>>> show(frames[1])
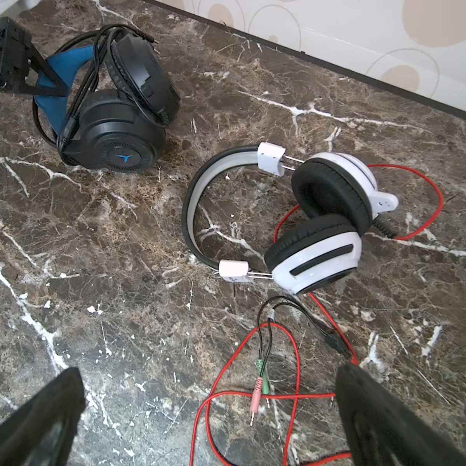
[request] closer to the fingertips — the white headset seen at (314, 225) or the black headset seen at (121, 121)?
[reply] The white headset
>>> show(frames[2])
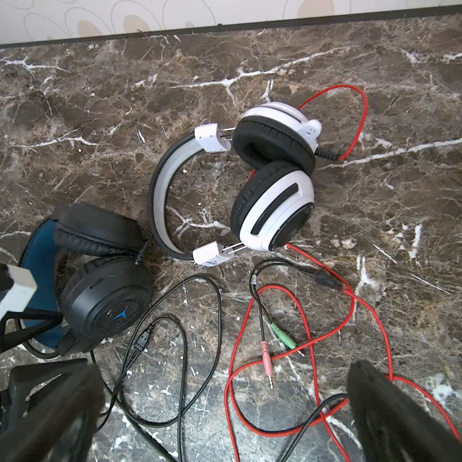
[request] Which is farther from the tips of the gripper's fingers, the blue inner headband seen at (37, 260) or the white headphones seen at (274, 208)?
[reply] The blue inner headband
